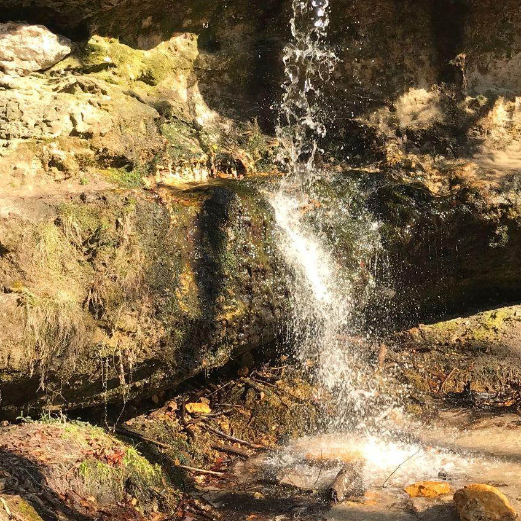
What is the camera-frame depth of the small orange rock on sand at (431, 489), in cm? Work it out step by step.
Opposite edges: (404, 489), (451, 488)
True size across the line of sight ≈ 30.3 cm
Size in the image = √((451 − 404)² + (489 − 488)²) = 47 px
Focal length ≈ 770 px
Distance from the camera = focal length × true size / size in the image = 770 × 30.3 / 47 = 496.4 cm
